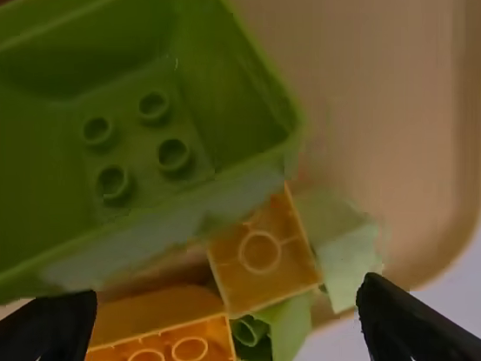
<question>How should I move, left or right, to get my gripper in line with the square orange brick at (263, 254)?</question>
<answer>right</answer>
